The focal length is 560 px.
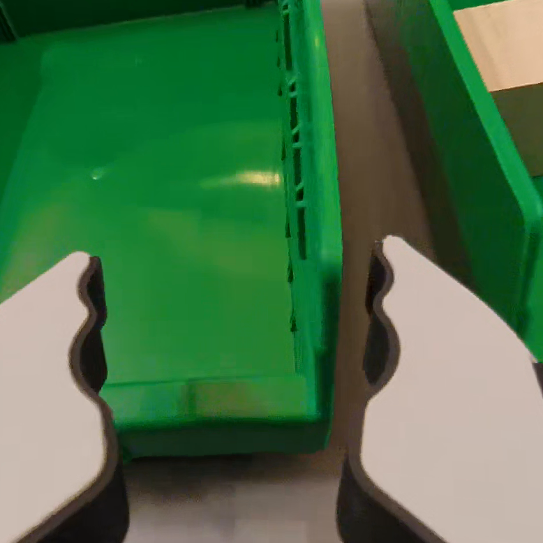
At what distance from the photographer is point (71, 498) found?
0.067 m

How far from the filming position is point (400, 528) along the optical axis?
2.61 inches

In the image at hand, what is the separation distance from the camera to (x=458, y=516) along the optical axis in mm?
67

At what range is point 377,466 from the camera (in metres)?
0.073

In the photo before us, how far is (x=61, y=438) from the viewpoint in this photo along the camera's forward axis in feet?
0.246

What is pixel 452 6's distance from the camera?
32.8cm

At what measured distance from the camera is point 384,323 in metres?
0.099

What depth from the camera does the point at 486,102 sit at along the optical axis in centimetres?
13.7

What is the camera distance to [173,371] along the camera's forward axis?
0.704ft
